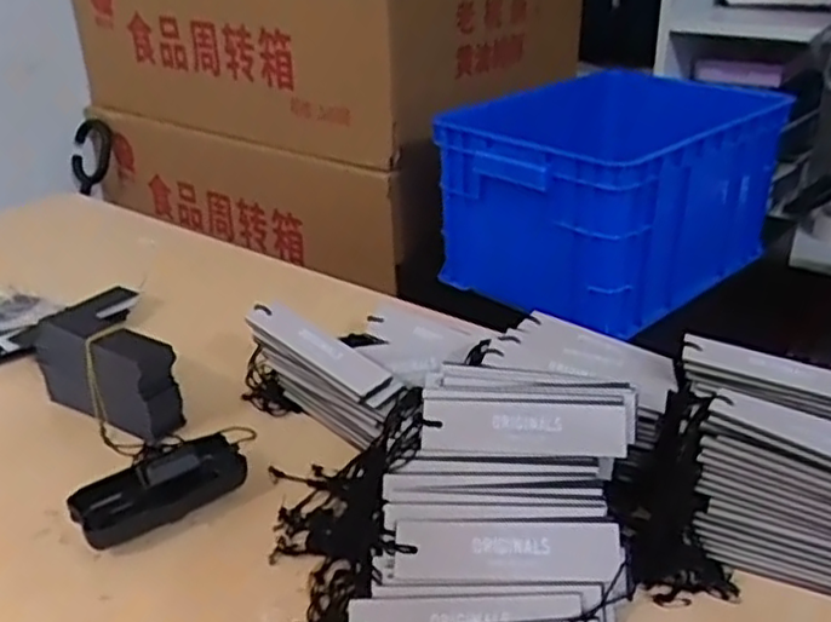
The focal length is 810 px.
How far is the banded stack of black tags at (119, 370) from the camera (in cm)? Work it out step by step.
Edges: (35, 342), (183, 403)
True span ≈ 12.6 cm
Apparent span = √((183 − 35)² + (403 − 342)²) = 160 px
Distance from the camera = focal length × true span ÷ apparent span = 810 × 12.6 ÷ 160 = 63.8 cm
